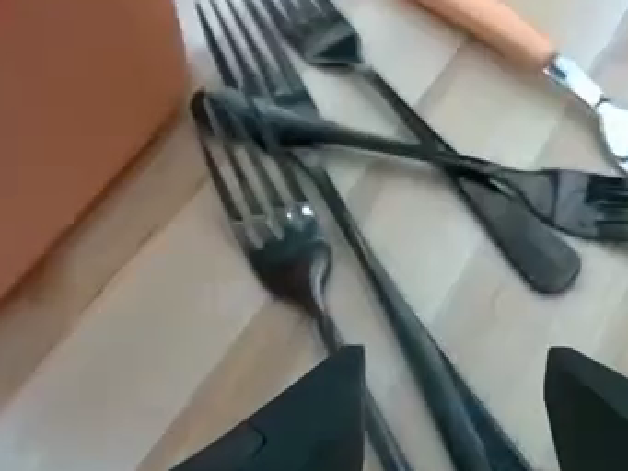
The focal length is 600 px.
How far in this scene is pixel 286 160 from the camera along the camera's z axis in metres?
0.204

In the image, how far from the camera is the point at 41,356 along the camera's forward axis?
185mm

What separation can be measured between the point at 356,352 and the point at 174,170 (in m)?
0.128

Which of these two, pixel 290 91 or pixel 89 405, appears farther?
pixel 290 91

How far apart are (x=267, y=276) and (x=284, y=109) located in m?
0.063

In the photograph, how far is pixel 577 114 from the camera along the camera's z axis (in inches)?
7.69

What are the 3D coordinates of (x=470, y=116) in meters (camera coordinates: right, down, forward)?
(0.054, -0.041, 0.202)

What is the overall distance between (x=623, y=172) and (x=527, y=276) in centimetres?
5.1

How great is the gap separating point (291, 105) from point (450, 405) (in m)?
0.117

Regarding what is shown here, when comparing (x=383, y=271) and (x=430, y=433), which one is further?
(x=383, y=271)

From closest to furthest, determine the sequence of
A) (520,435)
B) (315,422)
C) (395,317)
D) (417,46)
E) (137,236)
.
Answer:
(315,422) → (520,435) → (395,317) → (137,236) → (417,46)

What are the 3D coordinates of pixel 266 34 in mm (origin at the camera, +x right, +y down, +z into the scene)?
(-17, -76, 234)

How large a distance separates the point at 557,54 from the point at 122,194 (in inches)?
6.14

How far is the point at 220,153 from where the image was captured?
8.27 inches

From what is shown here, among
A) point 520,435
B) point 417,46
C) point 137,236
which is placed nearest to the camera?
point 520,435

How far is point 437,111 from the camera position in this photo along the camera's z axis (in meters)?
0.205

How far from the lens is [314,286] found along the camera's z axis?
0.179m

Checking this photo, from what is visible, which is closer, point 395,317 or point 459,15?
point 395,317

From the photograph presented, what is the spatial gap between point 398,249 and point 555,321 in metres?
0.051

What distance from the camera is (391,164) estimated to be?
0.198 meters

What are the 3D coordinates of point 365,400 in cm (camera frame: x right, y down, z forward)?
(1.4, 4.5, 16.0)

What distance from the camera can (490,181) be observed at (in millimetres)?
186

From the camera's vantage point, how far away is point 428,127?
19.9 centimetres
